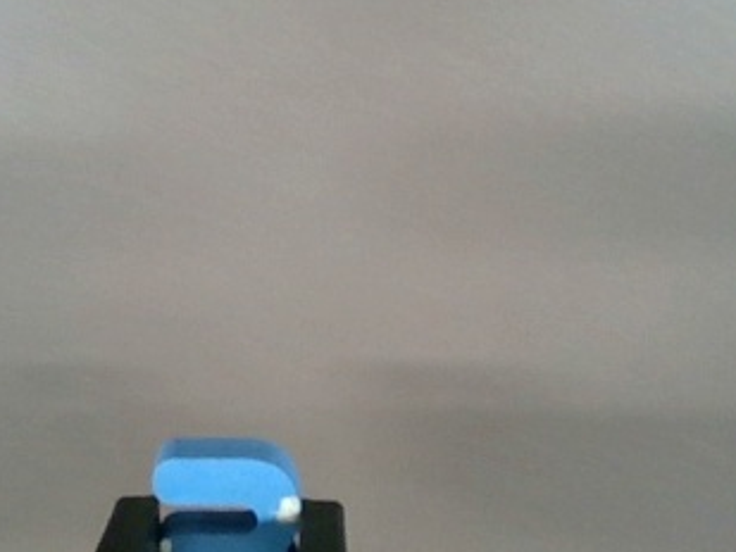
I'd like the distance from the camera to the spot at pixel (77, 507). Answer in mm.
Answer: About 240 millimeters.
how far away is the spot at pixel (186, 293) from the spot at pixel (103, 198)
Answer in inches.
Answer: About 1.2 inches.
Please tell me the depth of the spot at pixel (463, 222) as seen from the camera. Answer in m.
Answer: About 0.223 meters.
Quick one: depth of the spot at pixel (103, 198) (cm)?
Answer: About 22.3 centimeters.
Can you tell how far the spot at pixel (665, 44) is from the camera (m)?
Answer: About 0.214 meters.
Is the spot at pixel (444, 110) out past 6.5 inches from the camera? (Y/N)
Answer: Y.
